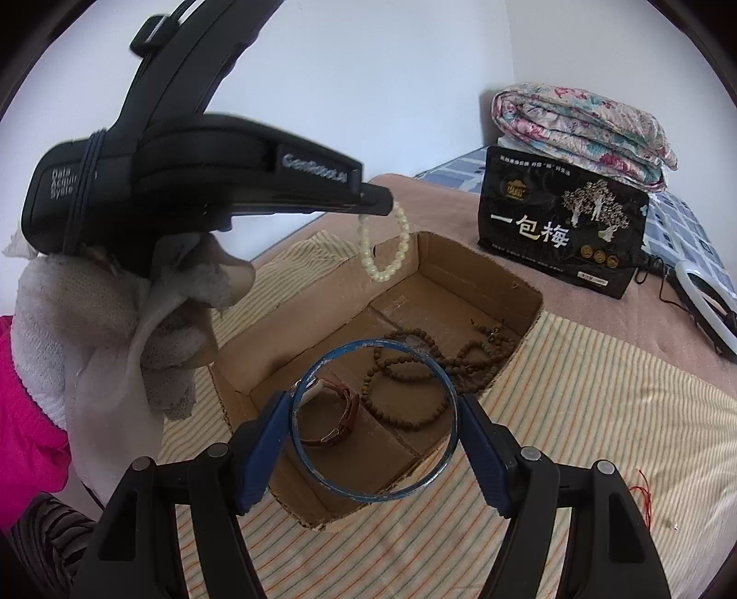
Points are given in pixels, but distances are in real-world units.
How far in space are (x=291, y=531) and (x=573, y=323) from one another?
34.6cm

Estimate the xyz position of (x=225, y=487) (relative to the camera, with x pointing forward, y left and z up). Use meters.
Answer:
(0.062, 0.040, -0.047)

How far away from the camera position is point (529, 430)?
199 mm

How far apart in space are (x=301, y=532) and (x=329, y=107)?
0.61 m

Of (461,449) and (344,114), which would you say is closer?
(461,449)

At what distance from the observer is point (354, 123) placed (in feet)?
1.55

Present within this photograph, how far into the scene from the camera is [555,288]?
0.31 meters

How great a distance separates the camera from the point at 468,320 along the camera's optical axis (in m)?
0.28

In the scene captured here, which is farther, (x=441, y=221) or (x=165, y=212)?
(x=441, y=221)

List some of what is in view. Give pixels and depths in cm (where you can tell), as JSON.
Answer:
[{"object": "thin blue metal bangle", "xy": [449, 387]}, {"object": "open cardboard box", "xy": [479, 272], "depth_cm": 27.0}, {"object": "brown leather-strap watch", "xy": [343, 417], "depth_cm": 20.9}, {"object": "pale cream beaded bracelet", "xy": [386, 249]}, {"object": "brown wooden bead strand", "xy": [415, 364]}]

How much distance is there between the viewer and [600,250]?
264 mm

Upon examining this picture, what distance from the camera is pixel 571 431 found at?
18.8 centimetres

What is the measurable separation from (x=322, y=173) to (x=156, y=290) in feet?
0.23

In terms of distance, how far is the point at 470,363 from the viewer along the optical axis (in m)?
0.24

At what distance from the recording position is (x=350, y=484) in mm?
190

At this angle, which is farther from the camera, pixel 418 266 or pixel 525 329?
pixel 418 266

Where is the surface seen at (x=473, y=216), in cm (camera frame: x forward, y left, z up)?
(45.0, -17.9, 18.1)

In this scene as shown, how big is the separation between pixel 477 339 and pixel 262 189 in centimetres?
24.1
